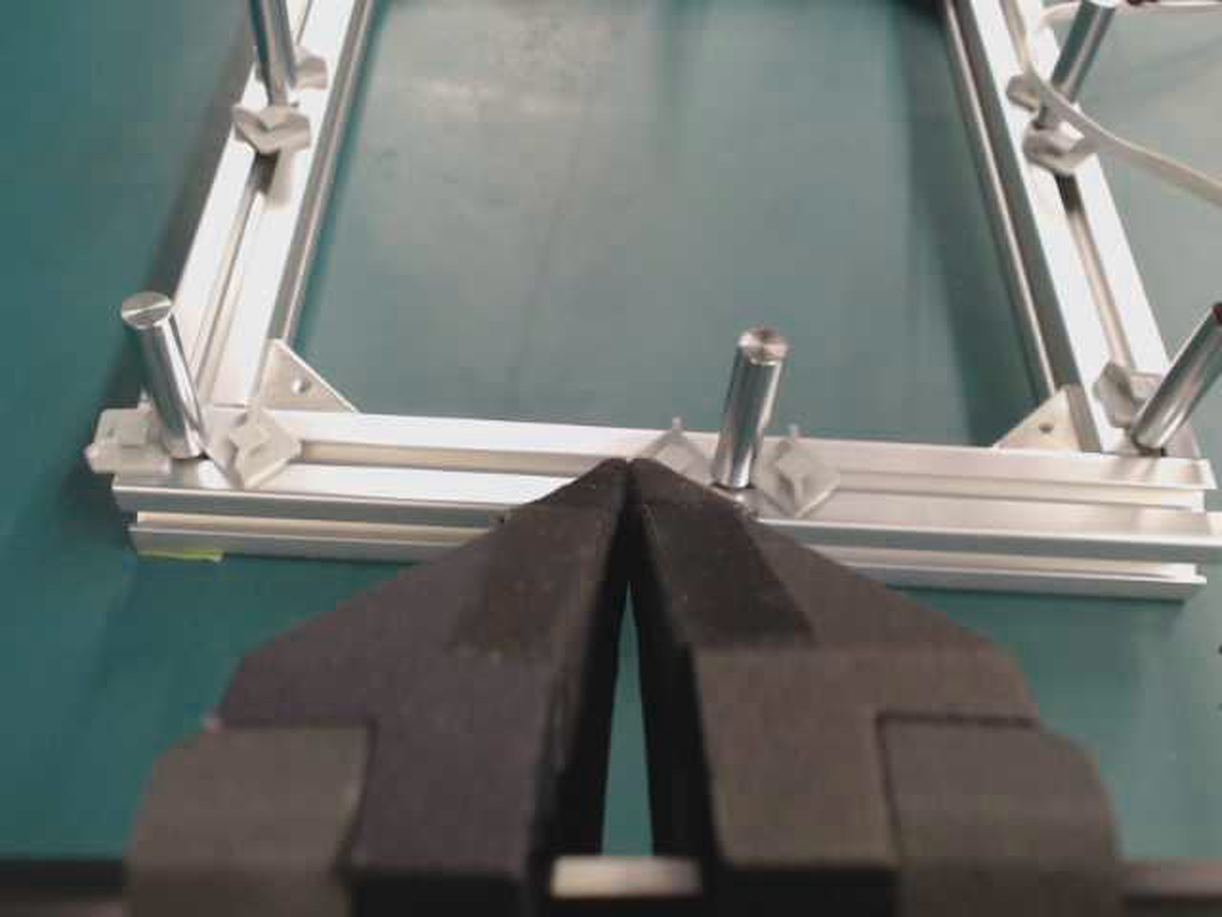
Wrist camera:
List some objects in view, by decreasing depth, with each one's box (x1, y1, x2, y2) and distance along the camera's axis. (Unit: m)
- silver metal rod: [1035, 0, 1121, 130]; 0.395 m
- silver metal rod: [248, 0, 298, 105]; 0.393 m
- aluminum frame: [109, 0, 1222, 598]; 0.339 m
- silver metal rod: [1130, 304, 1222, 449]; 0.319 m
- silver metal rod: [712, 329, 789, 489]; 0.302 m
- silver metal rod: [120, 292, 204, 458]; 0.282 m

